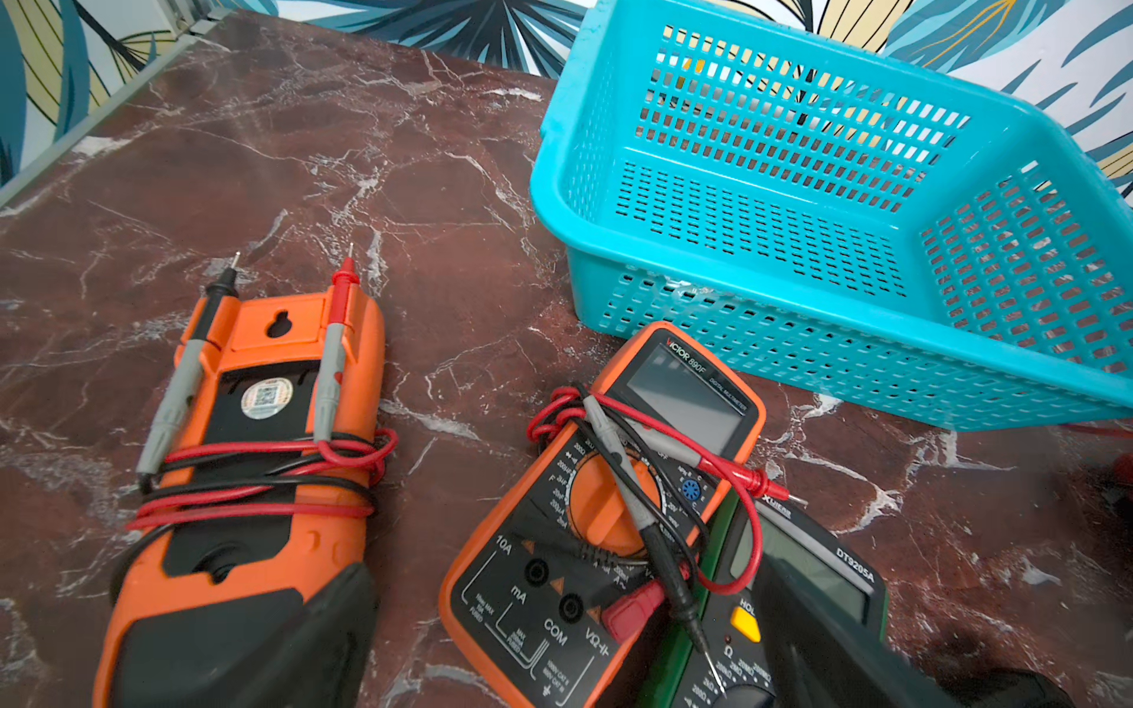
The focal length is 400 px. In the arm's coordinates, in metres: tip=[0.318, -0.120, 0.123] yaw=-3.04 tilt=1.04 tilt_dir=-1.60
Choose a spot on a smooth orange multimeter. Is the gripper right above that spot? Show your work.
Smooth orange multimeter: at (525, 596)
Spot straight below the gripper: (526, 593)
Gap right in the image ≈ 0.000 m
Gap up in the image ≈ -0.001 m
Image right, in the arm's axes = (cos(yaw), sin(yaw)) = (cos(-3.04), sin(-3.04)) = (-0.995, -0.101)
Image up, in the arm's axes = (-sin(yaw), cos(yaw)) = (0.101, -0.995)
Move = gap right · image right + gap up · image up = 0.000 · (-0.995, -0.101) + (-0.001) · (0.101, -0.995) = (0.000, 0.001) m
Target = tip + move = (0.318, -0.120) + (0.000, 0.001) = (0.318, -0.119) m
Distance to move = √(0.000² + 0.001²) = 0.001 m
Lined up (within 0.02 m)? 0.001 < 0.02, so yes
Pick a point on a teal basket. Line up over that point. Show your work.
Teal basket: at (785, 193)
Spot straight below the gripper: (526, 593)
Gap right in the image ≈ 0.227 m
Gap up in the image ≈ 0.302 m
Image right, in the arm's axes = (cos(yaw), sin(yaw)) = (cos(-3.04), sin(-3.04)) = (-0.995, -0.101)
Image up, in the arm's axes = (-sin(yaw), cos(yaw)) = (0.101, -0.995)
Move = gap right · image right + gap up · image up = 0.227 · (-0.995, -0.101) + 0.302 · (0.101, -0.995) = (-0.195, -0.323) m
Target = tip + move = (0.318, -0.120) + (-0.195, -0.323) = (0.123, -0.443) m
Distance to move = √((-0.195)² + (-0.323)²) = 0.377 m
Lined up to begin with (within 0.02 m)? 0.377 ≥ 0.02, so no
